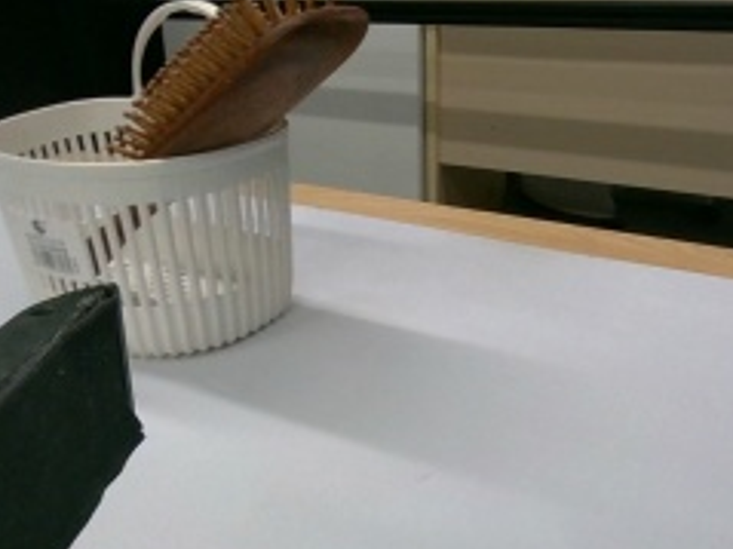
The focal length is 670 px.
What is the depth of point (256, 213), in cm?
31.8
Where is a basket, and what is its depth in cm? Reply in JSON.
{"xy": [167, 228], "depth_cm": 29.4}
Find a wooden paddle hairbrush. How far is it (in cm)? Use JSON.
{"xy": [268, 47], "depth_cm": 24.2}
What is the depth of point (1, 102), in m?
1.51
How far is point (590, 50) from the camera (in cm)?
132.8
